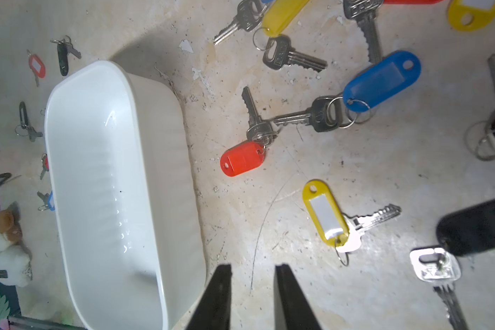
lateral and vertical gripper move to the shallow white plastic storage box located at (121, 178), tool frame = Left: 16 cm, down: 8 cm
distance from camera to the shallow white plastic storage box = 31 cm
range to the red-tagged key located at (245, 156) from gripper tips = 12 cm
